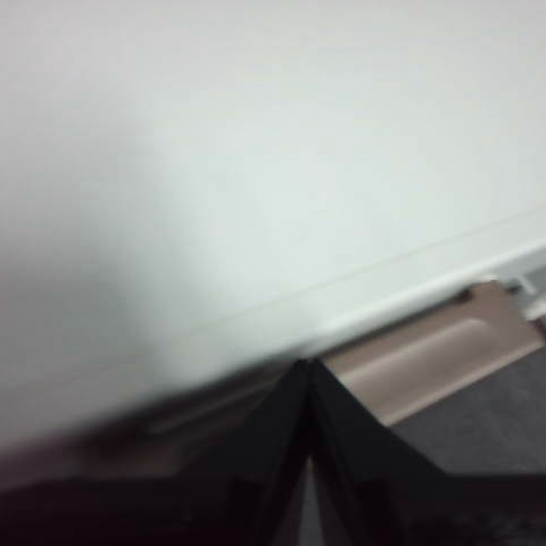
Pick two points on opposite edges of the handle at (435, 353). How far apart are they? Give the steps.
True span ≈ 2.3 cm
Edges: (419, 319), (454, 392)
Span in the image = √((454 − 419)² + (392 − 319)²) = 81 px
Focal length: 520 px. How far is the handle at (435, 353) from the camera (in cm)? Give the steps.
Distance from the camera = focal length × true span ÷ span in the image = 520 × 2.3 ÷ 81 = 14.8 cm
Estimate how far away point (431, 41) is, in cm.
21.0
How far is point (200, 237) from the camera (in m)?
0.135
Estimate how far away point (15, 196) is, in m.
0.129
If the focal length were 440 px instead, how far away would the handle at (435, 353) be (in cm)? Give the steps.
Distance from the camera = focal length × true span ÷ span in the image = 440 × 2.3 ÷ 81 = 12.5 cm
